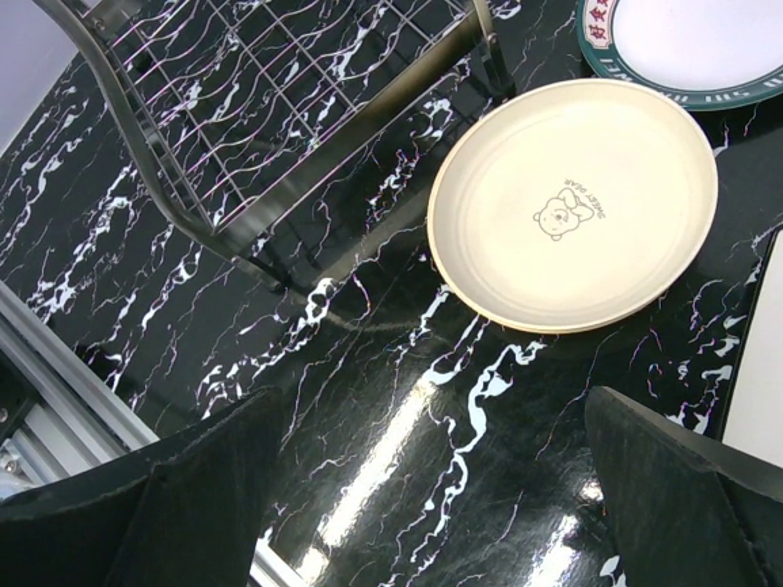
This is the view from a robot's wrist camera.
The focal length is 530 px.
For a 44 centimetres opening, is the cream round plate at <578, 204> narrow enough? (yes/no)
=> yes
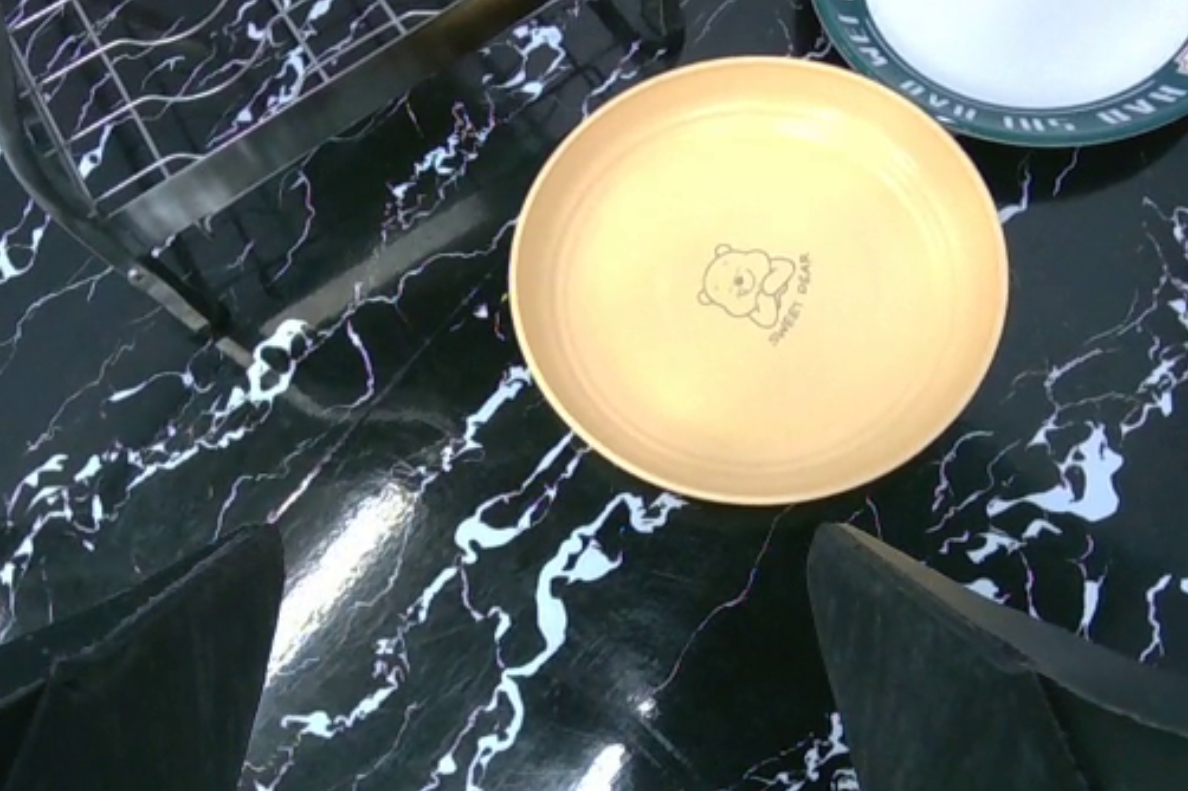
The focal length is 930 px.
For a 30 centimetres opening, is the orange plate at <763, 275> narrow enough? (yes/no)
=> yes
